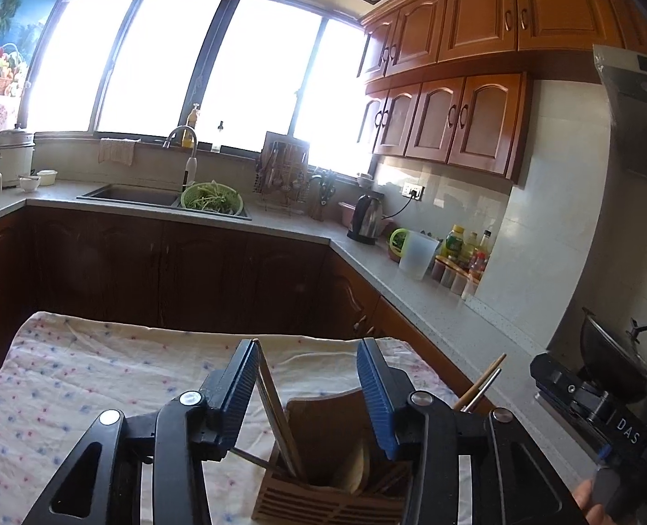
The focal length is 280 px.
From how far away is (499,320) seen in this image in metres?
0.78

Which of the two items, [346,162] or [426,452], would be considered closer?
[426,452]

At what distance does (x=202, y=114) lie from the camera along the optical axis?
1.47 m

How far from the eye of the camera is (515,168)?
2.429ft

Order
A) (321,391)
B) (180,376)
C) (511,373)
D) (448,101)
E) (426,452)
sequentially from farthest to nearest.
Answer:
1. (448,101)
2. (511,373)
3. (321,391)
4. (180,376)
5. (426,452)

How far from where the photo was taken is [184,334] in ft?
1.37

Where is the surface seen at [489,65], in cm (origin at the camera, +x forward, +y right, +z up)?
(72.3, 62.4, 72.6)

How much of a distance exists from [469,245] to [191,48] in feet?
6.43

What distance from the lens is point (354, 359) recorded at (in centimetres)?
52.6

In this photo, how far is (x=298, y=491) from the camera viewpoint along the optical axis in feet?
0.55

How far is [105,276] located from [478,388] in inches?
51.13

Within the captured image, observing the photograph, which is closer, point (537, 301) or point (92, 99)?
point (537, 301)

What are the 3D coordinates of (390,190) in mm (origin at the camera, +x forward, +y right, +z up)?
(1821, 452, 480)

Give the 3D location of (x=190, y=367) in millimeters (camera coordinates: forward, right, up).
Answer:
(378, -202, -160)

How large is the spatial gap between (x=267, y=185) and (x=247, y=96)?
68.3 cm

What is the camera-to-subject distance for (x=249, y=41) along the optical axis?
1.39 m

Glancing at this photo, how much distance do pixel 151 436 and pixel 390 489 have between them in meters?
0.22

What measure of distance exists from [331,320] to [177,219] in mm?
737

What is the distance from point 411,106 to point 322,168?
792mm

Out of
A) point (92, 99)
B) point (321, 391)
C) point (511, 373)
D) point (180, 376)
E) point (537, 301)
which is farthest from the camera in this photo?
point (92, 99)

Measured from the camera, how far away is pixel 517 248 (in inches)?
29.81

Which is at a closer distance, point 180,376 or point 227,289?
point 180,376

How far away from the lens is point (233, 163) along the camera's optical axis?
149.2 centimetres
